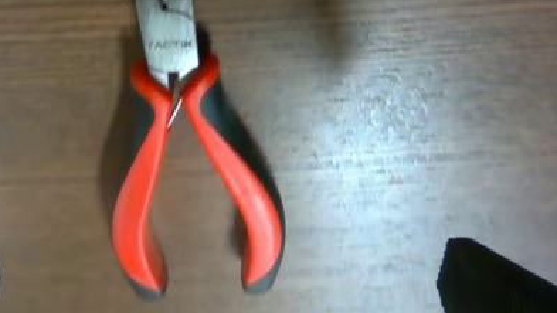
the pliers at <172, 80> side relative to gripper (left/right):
left
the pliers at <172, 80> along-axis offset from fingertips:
29 millimeters
